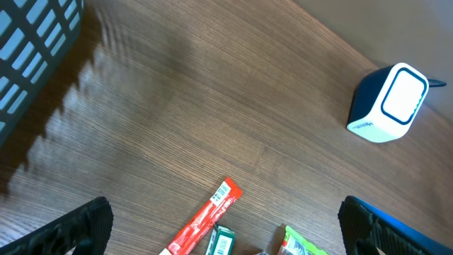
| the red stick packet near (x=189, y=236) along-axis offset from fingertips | 139mm |
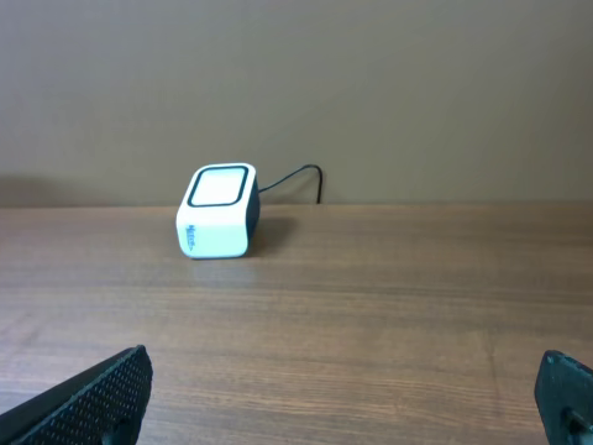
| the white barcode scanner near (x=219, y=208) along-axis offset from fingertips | 382mm |
